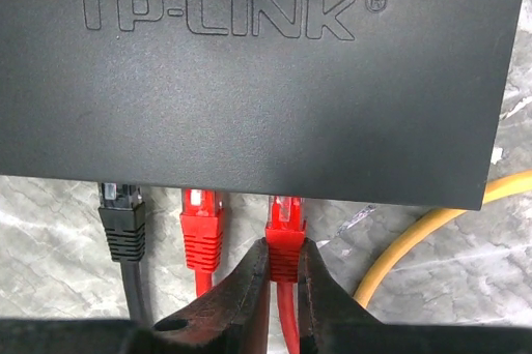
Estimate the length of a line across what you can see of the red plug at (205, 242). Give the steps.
Actual size ≈ 1.2 cm
Edge pixels: (185, 242), (221, 242)
Size in pixels = 221 - 185 = 36 px
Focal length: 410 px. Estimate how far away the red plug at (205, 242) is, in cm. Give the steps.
Distance = focal length · actual size / size in pixels = 410 · 1.2 / 36 = 13.7 cm
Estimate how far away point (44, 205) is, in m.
0.158
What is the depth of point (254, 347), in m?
0.071
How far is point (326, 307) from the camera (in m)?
0.083
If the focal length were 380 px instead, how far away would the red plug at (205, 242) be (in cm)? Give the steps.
Distance = focal length · actual size / size in pixels = 380 · 1.2 / 36 = 12.7 cm
